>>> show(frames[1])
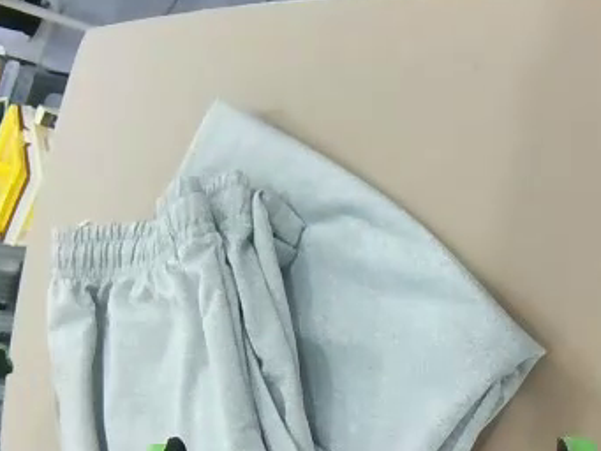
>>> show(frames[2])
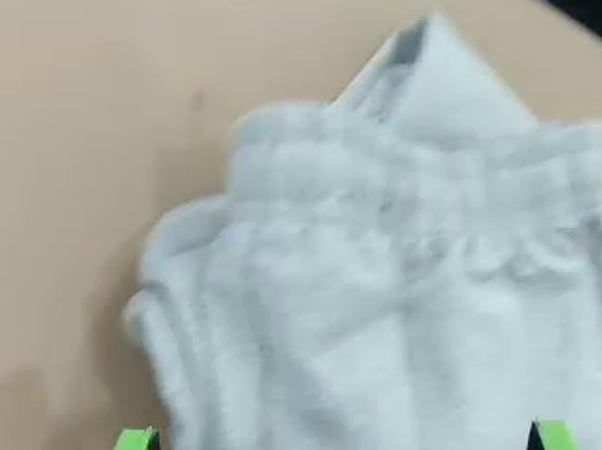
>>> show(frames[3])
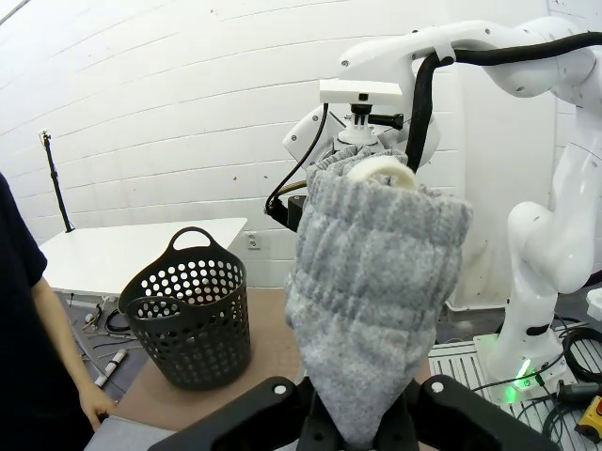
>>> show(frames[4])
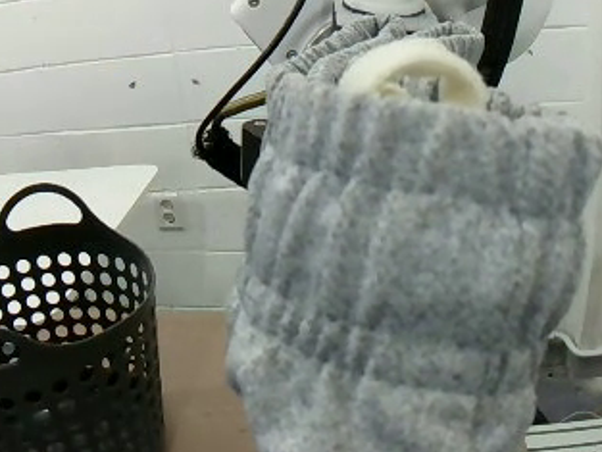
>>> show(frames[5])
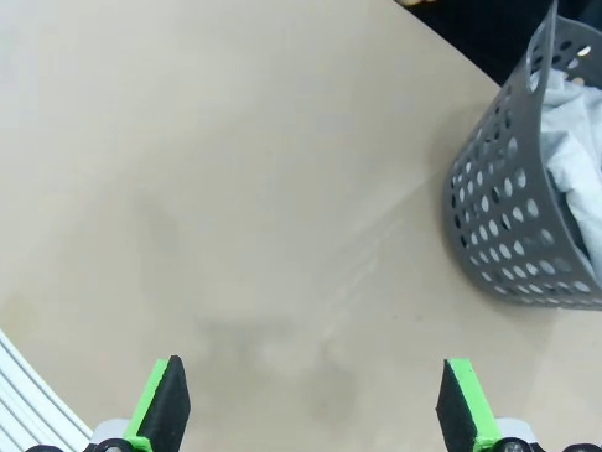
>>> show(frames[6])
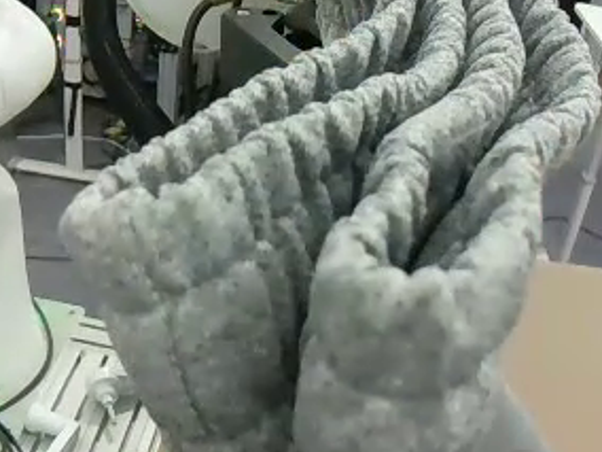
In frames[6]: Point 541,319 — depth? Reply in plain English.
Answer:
It's 801 mm away.
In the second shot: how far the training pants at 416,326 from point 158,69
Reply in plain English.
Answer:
Best guess: 157 mm.
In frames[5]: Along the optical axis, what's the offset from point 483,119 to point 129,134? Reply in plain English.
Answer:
77 mm more distance.
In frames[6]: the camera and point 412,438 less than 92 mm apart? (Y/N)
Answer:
Y
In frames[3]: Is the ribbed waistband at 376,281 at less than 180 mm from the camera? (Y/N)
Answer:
Y
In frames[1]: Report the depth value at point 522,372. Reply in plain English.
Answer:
Roughly 271 mm from the viewpoint.
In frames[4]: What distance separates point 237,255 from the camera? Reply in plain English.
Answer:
Roughly 1893 mm.
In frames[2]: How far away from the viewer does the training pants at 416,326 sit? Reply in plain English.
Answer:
I'd say 254 mm.
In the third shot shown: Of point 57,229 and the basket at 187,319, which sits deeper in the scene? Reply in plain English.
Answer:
Probably point 57,229.
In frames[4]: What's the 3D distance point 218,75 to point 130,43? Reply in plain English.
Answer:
About 243 mm apart.
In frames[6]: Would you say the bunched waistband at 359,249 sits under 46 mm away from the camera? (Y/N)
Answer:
N
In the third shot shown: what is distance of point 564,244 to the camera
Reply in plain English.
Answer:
I'd say 454 mm.
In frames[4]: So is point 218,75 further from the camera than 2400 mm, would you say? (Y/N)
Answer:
N
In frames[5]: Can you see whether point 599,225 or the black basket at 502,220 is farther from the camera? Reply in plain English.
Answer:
I'd go with the black basket at 502,220.
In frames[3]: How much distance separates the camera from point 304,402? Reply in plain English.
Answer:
The camera is 94 mm from point 304,402.
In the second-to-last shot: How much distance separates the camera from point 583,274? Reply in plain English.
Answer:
I'd estimate 256 mm.
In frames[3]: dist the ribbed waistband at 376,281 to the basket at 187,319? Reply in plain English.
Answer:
Best guess: 466 mm.
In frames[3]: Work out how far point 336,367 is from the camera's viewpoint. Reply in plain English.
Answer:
Estimated at 84 mm.
